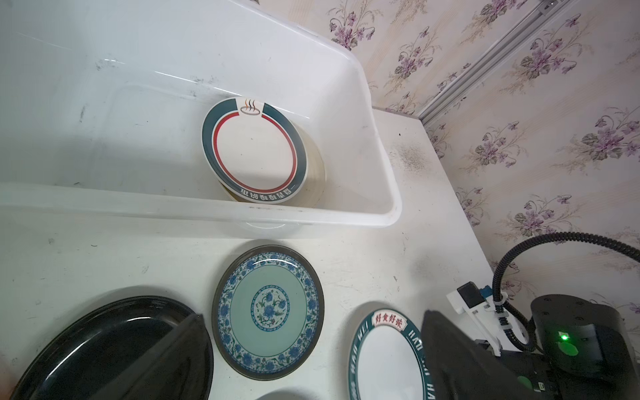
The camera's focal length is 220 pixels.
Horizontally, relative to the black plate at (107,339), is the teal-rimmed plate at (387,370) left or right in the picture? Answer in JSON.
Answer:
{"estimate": "right"}
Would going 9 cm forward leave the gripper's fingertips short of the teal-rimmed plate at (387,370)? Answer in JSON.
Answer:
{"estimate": true}
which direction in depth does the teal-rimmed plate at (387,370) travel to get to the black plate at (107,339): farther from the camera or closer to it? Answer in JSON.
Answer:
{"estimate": "closer"}
